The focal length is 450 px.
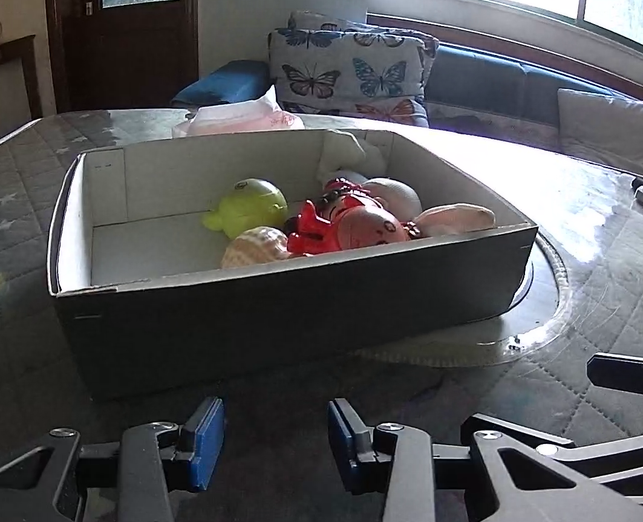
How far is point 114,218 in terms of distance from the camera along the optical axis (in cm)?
34.2

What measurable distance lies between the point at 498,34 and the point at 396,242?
2579 mm

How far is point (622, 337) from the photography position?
294mm

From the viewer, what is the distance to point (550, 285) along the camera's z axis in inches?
13.71

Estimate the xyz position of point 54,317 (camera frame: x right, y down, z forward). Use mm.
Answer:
(-174, 35, 258)

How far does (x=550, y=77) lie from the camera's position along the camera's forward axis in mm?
1754

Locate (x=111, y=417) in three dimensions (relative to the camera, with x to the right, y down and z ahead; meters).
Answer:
(-0.106, 0.079, 0.202)

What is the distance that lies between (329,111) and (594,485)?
1675 millimetres

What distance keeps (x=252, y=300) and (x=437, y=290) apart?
0.366ft

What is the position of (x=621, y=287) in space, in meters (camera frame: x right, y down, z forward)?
(0.281, 0.017, 0.353)

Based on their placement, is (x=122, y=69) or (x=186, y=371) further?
(x=122, y=69)

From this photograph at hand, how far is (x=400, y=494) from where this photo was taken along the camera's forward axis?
74 millimetres

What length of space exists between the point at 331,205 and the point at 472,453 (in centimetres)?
22.3

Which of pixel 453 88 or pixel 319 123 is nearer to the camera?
pixel 319 123

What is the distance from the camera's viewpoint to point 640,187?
0.572m

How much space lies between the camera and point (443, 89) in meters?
1.811

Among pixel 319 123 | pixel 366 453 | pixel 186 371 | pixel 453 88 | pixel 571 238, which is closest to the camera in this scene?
pixel 366 453

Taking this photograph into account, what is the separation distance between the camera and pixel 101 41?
6.834 ft

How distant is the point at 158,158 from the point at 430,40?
1.657m

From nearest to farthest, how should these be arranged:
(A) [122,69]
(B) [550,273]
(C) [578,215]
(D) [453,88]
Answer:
(B) [550,273] → (C) [578,215] → (D) [453,88] → (A) [122,69]

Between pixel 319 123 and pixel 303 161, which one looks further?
pixel 319 123

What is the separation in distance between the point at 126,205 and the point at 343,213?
195 millimetres

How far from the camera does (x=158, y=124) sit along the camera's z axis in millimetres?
622
